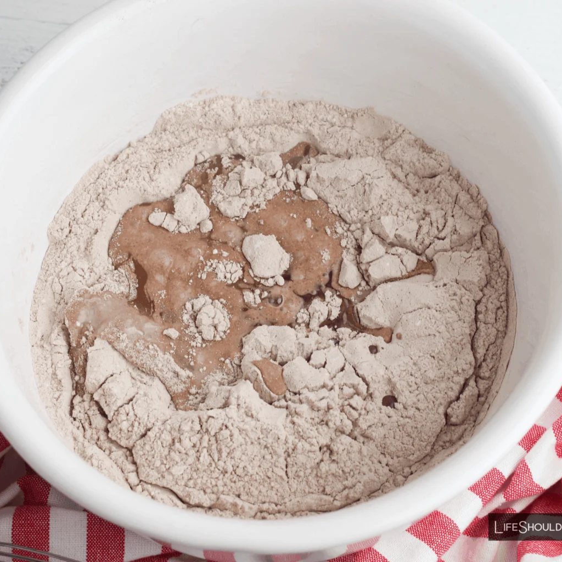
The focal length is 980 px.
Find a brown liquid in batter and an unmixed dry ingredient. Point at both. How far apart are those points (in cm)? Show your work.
Brown liquid in batter: pixel (187, 261), depth ≈ 36.9 cm
Unmixed dry ingredient: pixel (271, 309), depth ≈ 36.3 cm
Offset in the image plane ≈ 3.6 cm
Depth offset = 36.9 − 36.3 = 0.6 cm
Total distance = √(offset in the image plane² + depth offset²) = √(3.6² + 0.6²) = 3.6 cm
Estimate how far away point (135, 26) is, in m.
0.35
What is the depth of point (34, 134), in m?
0.35
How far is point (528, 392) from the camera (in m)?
0.31
